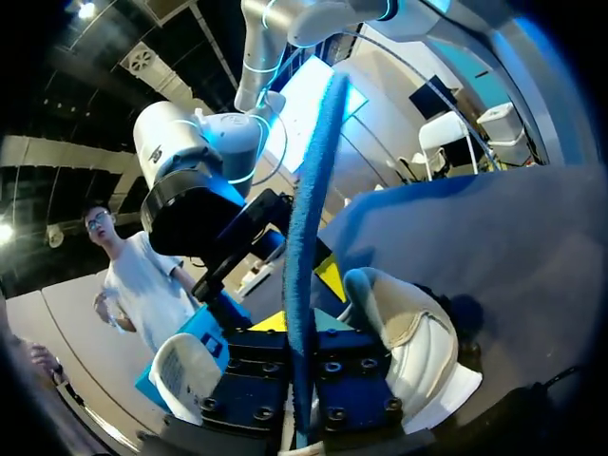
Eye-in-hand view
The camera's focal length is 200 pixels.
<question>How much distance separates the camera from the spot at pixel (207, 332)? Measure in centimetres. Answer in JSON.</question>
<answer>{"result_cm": 41.1}</answer>
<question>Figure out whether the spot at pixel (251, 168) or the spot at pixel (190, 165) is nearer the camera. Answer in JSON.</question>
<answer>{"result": "spot at pixel (190, 165)"}</answer>
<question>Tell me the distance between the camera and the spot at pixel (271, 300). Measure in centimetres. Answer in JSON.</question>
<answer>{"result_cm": 61.2}</answer>
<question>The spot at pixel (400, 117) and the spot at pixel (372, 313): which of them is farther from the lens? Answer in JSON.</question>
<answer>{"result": "spot at pixel (400, 117)"}</answer>
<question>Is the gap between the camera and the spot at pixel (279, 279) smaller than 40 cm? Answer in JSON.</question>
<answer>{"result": false}</answer>
